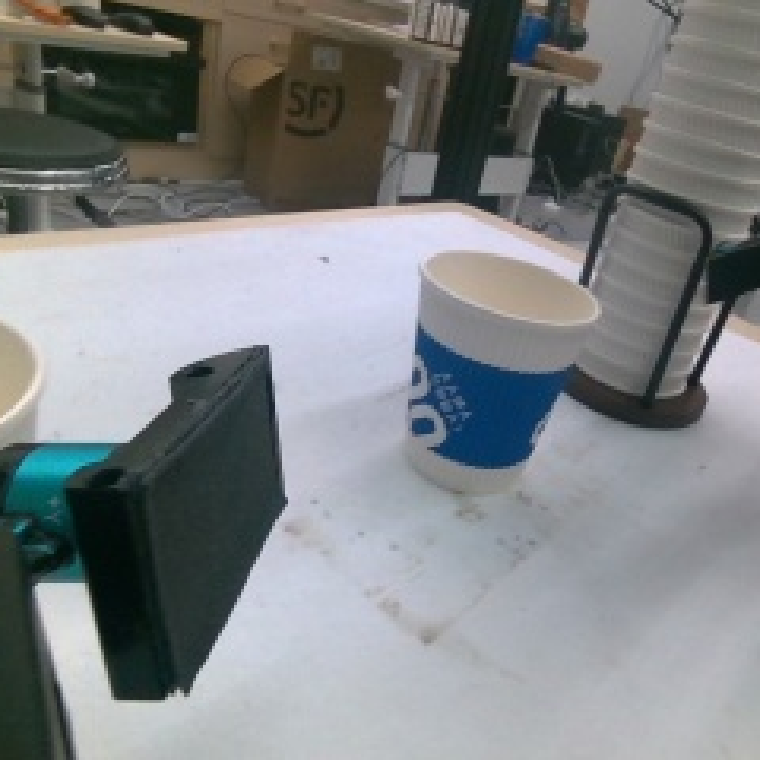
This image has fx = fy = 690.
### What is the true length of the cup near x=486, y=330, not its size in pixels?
around 0.108 m

